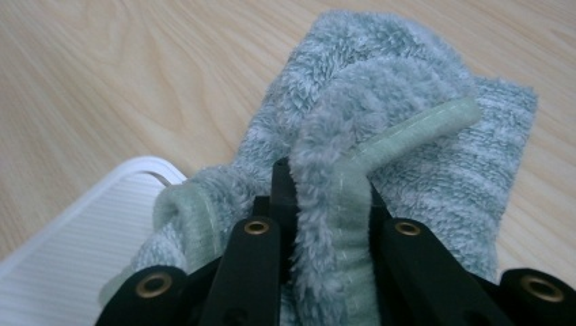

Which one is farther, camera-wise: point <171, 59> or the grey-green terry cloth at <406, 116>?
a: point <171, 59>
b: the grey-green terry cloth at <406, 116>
a: point <171, 59>
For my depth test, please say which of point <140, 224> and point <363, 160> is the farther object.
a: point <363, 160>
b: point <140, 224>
b: point <140, 224>
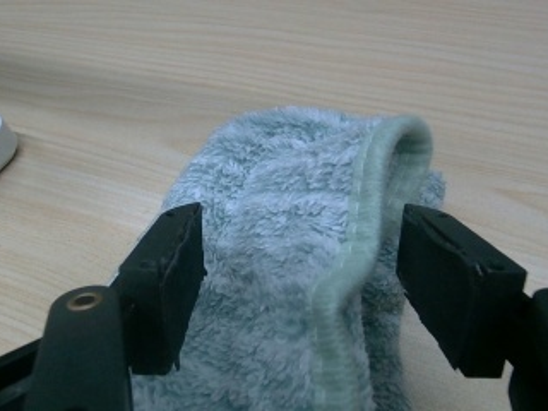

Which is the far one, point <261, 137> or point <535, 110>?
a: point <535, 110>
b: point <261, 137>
a: point <535, 110>
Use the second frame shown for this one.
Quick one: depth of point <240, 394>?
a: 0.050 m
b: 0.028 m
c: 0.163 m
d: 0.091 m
d: 0.091 m
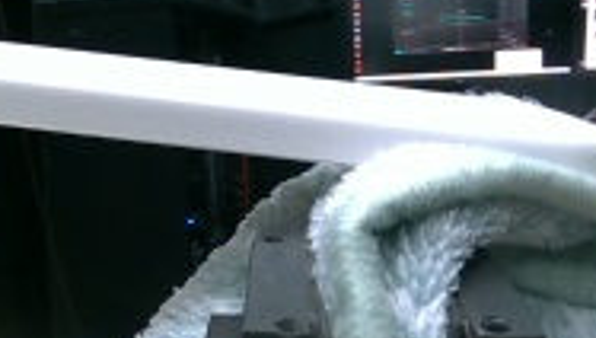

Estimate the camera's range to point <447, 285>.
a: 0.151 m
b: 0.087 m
b: 0.087 m
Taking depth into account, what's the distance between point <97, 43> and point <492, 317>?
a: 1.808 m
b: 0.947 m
a: 1.808 m
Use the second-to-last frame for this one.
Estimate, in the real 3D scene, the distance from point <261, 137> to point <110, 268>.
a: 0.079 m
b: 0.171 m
a: 0.079 m
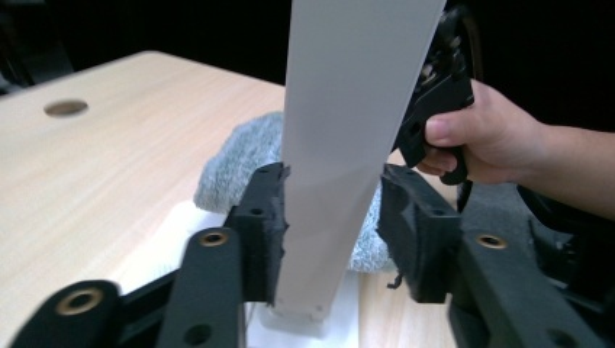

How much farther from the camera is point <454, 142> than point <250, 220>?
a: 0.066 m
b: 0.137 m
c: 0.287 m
b: 0.137 m
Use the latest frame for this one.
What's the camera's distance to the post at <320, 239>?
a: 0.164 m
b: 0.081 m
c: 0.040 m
a: 0.164 m
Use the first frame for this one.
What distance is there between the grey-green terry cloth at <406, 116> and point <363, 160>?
0.018 m.
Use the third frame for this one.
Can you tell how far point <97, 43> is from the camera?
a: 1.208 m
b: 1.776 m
b: 1.776 m
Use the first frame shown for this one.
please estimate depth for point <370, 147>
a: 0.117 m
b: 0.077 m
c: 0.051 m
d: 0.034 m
b: 0.077 m
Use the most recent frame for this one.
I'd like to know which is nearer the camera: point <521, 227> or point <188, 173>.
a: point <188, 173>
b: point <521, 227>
a: point <188, 173>
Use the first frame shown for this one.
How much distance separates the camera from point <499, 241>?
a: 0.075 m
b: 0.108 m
b: 0.108 m
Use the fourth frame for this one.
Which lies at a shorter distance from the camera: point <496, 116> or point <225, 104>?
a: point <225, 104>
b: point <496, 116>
b: point <496, 116>
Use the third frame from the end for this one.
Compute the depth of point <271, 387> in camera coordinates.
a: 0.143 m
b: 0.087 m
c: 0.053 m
b: 0.087 m
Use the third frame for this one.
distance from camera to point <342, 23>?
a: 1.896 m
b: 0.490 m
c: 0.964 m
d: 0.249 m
a: 1.896 m
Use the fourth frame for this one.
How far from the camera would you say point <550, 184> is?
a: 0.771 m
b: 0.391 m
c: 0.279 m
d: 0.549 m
c: 0.279 m
